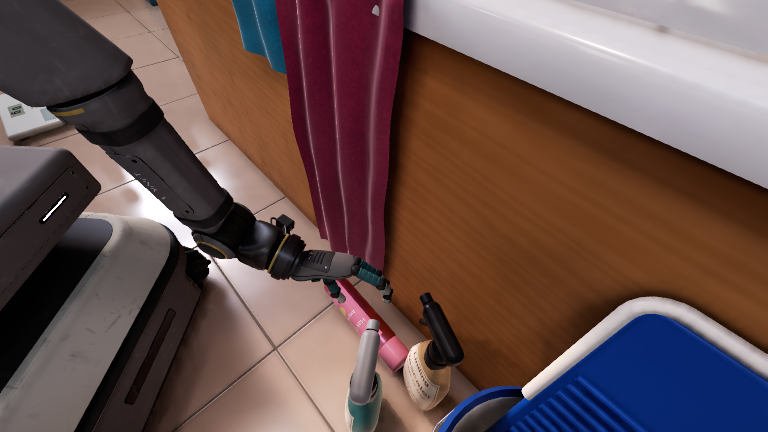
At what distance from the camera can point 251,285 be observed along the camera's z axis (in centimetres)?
69.3

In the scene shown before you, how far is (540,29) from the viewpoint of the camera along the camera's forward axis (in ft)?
0.621

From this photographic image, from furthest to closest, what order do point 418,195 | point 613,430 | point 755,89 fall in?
point 418,195 > point 613,430 > point 755,89

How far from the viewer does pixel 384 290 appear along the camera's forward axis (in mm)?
437

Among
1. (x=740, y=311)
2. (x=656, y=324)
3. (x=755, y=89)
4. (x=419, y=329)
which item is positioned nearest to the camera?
(x=755, y=89)

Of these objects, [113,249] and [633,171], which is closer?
[633,171]

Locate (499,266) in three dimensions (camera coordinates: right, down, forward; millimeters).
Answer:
(130, 57, 351)

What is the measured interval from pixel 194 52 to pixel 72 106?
69.0 cm

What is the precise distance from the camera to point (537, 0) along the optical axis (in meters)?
0.209

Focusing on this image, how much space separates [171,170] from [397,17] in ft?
0.821

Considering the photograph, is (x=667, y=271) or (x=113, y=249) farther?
(x=113, y=249)

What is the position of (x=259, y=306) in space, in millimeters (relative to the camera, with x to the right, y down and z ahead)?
(-265, 192, 664)

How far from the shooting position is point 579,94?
19.1cm

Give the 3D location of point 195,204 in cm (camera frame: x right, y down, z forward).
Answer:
(-20.4, -1.2, 33.8)

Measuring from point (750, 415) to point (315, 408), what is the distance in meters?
0.543

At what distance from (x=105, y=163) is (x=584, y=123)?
1.190 meters

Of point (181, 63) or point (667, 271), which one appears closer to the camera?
point (667, 271)

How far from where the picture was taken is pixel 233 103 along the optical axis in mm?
771

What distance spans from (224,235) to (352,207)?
192 mm

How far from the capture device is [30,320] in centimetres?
38.8

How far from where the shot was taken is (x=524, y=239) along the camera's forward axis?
303 millimetres

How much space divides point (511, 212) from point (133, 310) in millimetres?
533

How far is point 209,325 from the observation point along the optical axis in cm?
63.5
